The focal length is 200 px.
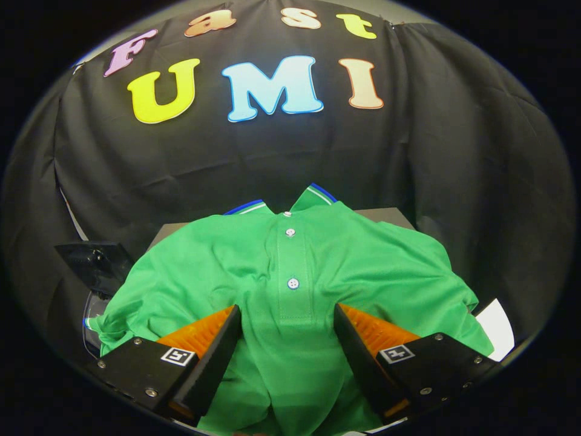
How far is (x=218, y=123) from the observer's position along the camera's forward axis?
62.4 cm

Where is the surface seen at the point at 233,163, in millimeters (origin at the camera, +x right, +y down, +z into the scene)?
(-215, -239, 713)

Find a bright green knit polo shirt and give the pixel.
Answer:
(292,284)

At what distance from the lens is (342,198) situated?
2.778 ft

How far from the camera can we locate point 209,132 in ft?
2.08

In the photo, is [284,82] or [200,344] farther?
[284,82]

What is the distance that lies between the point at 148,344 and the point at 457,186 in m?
0.89

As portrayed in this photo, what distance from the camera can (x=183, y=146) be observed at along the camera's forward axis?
0.64 meters

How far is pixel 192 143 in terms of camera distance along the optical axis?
2.107 ft

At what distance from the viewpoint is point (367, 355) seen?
0.07 m

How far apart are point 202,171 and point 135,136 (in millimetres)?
363

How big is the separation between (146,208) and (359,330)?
0.90 meters

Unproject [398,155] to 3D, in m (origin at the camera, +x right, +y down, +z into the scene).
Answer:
(0.474, -0.318, 0.743)

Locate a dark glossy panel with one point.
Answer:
[95, 263]

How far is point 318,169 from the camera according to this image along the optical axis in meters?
0.76

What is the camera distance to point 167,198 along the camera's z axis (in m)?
0.71

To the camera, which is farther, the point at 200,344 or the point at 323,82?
the point at 323,82

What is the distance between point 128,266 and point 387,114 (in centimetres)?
144.3
